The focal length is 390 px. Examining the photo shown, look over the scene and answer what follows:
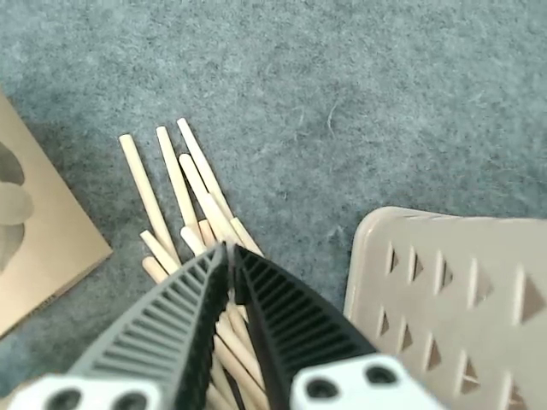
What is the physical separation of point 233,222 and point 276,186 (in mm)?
30

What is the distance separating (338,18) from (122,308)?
18.9 cm

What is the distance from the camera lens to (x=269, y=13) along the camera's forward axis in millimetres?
213

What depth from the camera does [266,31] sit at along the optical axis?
0.691 ft

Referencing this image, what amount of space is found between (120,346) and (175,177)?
110mm

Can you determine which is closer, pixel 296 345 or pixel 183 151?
pixel 296 345

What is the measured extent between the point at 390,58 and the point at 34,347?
0.229 metres

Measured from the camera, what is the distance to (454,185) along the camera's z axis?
8.55 inches

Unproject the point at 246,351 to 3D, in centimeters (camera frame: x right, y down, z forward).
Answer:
(-0.9, 6.6, 17.4)

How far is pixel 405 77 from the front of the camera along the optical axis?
0.220m

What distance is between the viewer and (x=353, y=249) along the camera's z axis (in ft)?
0.645

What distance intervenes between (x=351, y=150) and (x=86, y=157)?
13.4cm

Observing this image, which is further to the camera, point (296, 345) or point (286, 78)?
point (286, 78)

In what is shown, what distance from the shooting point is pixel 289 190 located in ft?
0.650

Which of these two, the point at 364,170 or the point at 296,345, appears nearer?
the point at 296,345

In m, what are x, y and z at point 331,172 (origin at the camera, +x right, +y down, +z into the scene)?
(0.034, -0.017, 0.205)

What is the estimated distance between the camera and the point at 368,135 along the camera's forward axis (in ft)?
0.700

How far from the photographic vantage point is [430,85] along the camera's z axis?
0.729 feet

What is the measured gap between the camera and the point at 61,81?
0.620 ft

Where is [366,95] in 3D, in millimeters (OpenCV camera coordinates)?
(55, -60, 215)

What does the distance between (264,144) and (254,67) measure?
43mm
